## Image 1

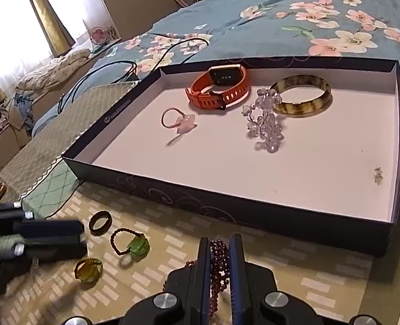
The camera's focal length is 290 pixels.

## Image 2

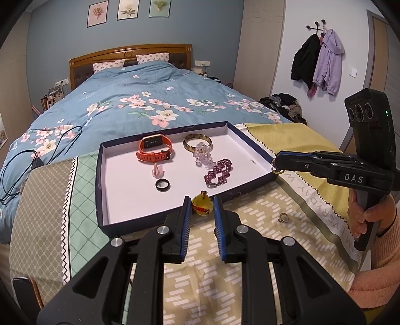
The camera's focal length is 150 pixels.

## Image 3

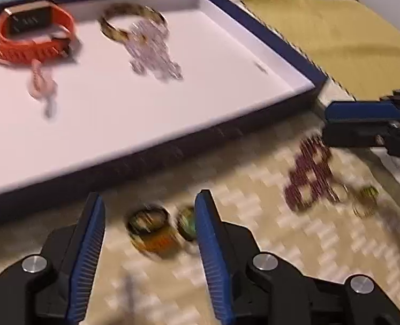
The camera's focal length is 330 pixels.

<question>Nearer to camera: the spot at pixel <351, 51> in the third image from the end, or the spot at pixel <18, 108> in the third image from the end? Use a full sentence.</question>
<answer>Of the spot at pixel <351, 51> in the third image from the end and the spot at pixel <18, 108> in the third image from the end, the one in front from the camera's view is the spot at pixel <351, 51> in the third image from the end.</answer>
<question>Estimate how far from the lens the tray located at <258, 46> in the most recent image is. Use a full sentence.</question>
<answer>The distance from the camera to the tray located at <258, 46> in the most recent image is 29.7 centimeters.</answer>
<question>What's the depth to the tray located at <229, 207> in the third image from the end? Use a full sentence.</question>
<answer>Measured from the camera, the tray located at <229, 207> in the third image from the end is 17.2 centimeters away.</answer>
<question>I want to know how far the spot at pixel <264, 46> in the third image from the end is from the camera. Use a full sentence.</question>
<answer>The distance from the camera to the spot at pixel <264, 46> in the third image from the end is 51.9 centimeters.</answer>
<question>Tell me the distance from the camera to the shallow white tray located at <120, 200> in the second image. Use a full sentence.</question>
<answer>From where the picture was taken, the shallow white tray located at <120, 200> in the second image is about 20.1 centimeters away.</answer>
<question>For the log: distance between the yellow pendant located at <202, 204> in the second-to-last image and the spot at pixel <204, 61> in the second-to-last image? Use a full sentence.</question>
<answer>The segment joining the yellow pendant located at <202, 204> in the second-to-last image and the spot at pixel <204, 61> in the second-to-last image has a length of 255.5 centimeters.</answer>
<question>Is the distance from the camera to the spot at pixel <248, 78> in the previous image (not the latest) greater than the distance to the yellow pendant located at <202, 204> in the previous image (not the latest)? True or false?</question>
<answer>True</answer>
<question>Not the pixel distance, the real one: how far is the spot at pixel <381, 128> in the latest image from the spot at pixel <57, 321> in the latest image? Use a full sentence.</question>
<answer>Measured point to point, the spot at pixel <381, 128> in the latest image and the spot at pixel <57, 321> in the latest image are 19.4 centimeters apart.</answer>
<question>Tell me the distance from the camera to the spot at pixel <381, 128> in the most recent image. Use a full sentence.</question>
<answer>The range from the camera to the spot at pixel <381, 128> in the most recent image is 18.2 centimeters.</answer>
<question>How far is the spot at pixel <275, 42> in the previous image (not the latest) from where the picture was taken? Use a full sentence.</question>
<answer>The spot at pixel <275, 42> in the previous image (not the latest) appears at a camera distance of 142.5 centimeters.</answer>
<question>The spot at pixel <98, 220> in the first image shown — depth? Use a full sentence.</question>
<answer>The z-distance from the camera to the spot at pixel <98, 220> in the first image shown is 23.5 centimeters.</answer>
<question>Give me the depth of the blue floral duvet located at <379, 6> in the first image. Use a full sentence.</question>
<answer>Looking through the camera, the blue floral duvet located at <379, 6> in the first image is about 64.0 centimeters away.</answer>
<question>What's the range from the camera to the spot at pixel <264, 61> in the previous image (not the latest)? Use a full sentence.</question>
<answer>The spot at pixel <264, 61> in the previous image (not the latest) sits 172.6 centimeters from the camera.</answer>
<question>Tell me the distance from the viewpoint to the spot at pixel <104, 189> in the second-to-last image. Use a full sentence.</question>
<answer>From the lens, the spot at pixel <104, 189> in the second-to-last image is about 21.0 centimeters away.</answer>
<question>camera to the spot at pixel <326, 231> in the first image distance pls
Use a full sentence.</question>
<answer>The spot at pixel <326, 231> in the first image is at a depth of 13.8 centimeters.</answer>
